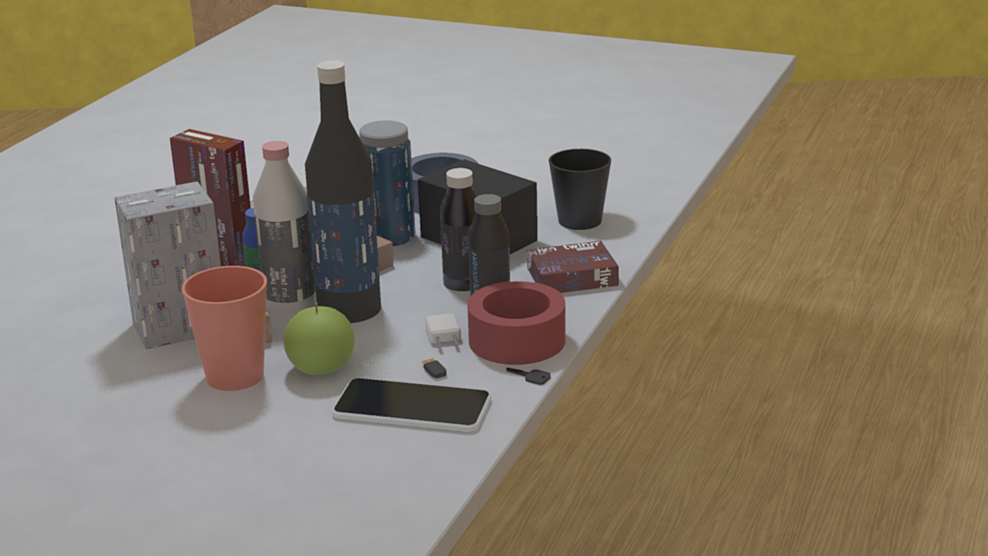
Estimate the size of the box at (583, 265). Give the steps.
Real size ~ 10.5 cm
Opposite edges: (529, 272), (616, 262)
Size in the image = sqrt((616 - 529)**2 + (272 - 262)**2) = 88 px
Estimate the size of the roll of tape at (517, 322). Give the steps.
Real size ~ 10.7 cm
Opposite edges: (468, 322), (565, 322)
Size in the image = 565 - 468 = 97 px
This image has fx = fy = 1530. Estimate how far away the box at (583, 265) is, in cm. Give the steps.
Depth = focal length * real size / size in the image = 1530 * 10.5 / 88 = 182.6 cm
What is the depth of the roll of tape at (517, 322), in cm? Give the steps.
Depth = focal length * real size / size in the image = 1530 * 10.7 / 97 = 168.8 cm
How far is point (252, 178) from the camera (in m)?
2.17
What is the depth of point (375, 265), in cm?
176.4
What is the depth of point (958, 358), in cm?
308.7
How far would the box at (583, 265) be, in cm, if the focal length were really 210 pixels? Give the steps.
Depth = focal length * real size / size in the image = 210 * 10.5 / 88 = 25.1 cm
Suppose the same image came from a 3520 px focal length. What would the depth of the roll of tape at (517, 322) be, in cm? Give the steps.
Depth = focal length * real size / size in the image = 3520 * 10.7 / 97 = 388.3 cm
